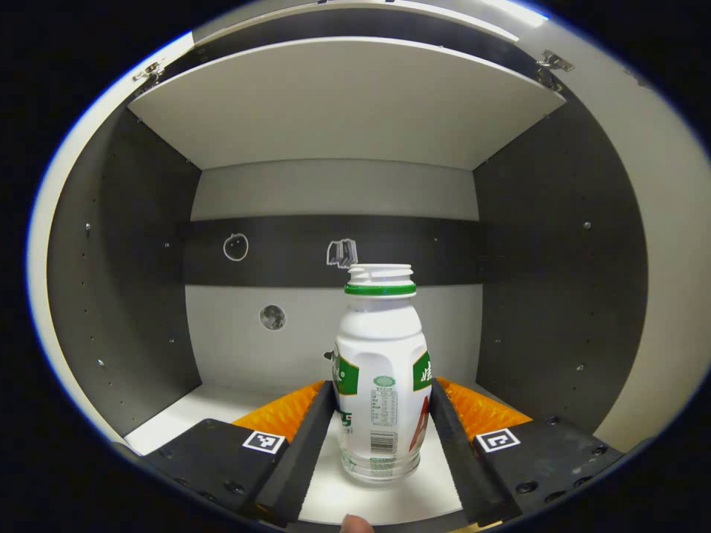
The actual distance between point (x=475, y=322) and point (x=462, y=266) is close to 11.0 cm.
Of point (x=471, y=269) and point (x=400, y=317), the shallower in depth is point (x=400, y=317).
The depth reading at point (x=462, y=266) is 35.5 cm.
